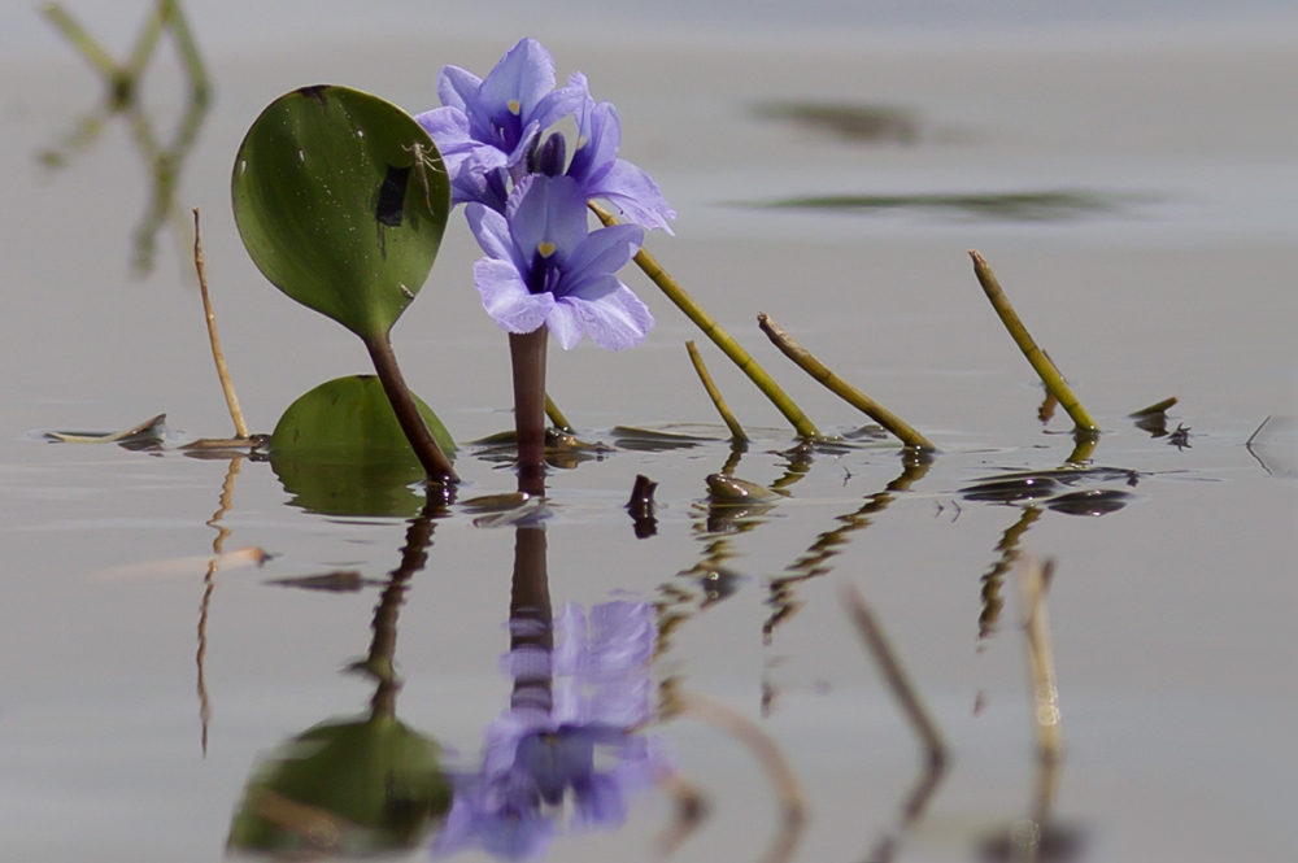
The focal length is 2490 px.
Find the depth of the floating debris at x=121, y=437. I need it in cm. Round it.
86 centimeters
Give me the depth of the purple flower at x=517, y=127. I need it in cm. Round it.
76 centimeters
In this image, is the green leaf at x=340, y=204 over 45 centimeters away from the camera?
yes
